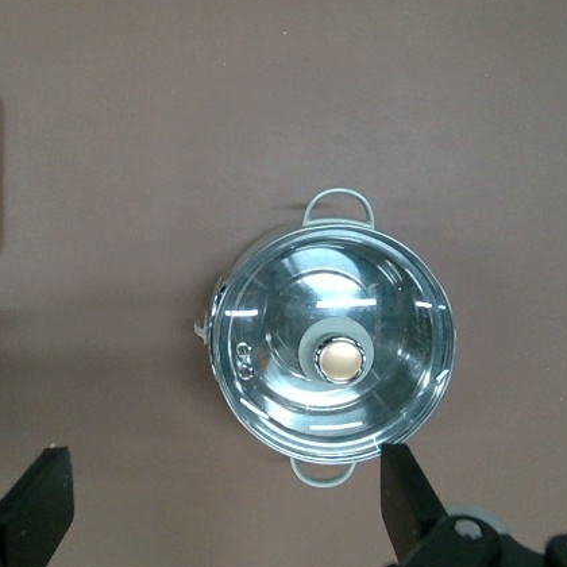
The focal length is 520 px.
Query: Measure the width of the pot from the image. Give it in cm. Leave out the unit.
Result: 24.0
